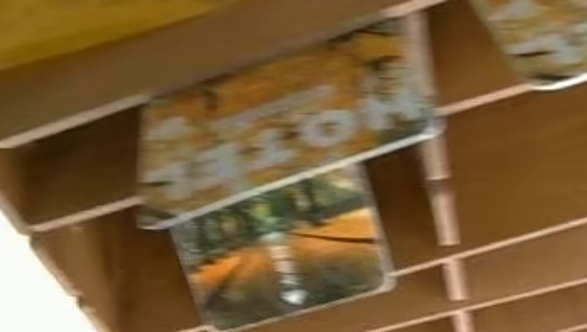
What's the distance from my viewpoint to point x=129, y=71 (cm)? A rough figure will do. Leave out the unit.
16
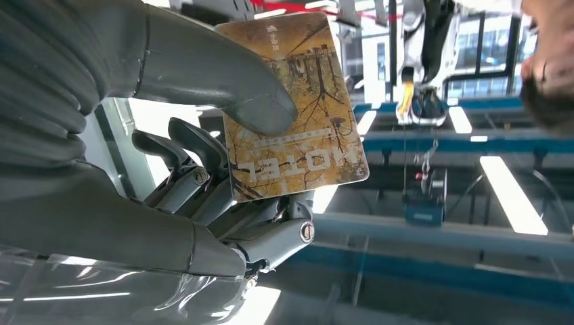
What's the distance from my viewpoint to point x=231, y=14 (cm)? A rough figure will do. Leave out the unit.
124
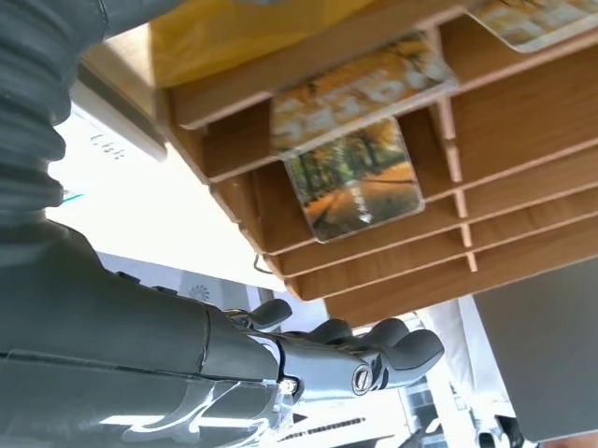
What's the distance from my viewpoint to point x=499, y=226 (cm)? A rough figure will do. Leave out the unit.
21
